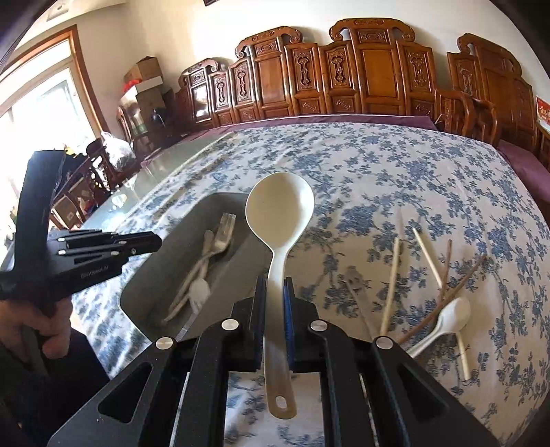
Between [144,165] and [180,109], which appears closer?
[144,165]

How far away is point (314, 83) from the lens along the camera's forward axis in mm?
1064

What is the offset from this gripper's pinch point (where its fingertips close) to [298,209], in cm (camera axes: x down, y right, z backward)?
(-5.3, 1.7, -2.9)

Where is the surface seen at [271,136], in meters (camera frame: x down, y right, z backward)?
(-0.295, -0.007, -0.609)

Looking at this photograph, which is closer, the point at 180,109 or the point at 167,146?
the point at 167,146

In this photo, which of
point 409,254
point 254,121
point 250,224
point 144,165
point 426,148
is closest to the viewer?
point 250,224

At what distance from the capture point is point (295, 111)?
1227mm

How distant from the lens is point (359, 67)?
34.63 inches

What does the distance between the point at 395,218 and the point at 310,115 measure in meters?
1.173

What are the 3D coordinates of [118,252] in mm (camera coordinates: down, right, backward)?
(17, -126, -138)

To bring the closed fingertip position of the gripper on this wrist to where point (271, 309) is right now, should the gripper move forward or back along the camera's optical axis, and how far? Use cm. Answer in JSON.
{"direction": "back", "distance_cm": 2.3}

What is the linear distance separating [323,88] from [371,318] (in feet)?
4.345

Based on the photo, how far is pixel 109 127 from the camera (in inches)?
58.37

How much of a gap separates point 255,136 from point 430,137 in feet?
1.772

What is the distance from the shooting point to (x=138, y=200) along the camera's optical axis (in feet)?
1.748

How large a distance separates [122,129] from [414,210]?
2416 mm

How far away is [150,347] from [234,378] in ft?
0.446

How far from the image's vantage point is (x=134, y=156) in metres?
1.529

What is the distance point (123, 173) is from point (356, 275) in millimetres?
1950

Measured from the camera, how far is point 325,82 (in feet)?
3.373

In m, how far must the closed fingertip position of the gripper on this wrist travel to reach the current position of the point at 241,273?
0.086

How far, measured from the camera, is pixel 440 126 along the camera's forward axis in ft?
2.291

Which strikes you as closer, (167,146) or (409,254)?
(409,254)

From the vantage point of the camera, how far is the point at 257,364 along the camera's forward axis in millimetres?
66

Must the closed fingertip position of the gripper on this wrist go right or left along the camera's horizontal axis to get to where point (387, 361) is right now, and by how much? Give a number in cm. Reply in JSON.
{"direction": "right", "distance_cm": 3.8}

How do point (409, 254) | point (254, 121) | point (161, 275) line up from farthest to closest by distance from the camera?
point (254, 121)
point (161, 275)
point (409, 254)

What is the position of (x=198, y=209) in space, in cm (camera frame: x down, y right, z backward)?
(-3.2, -11.0, -29.5)
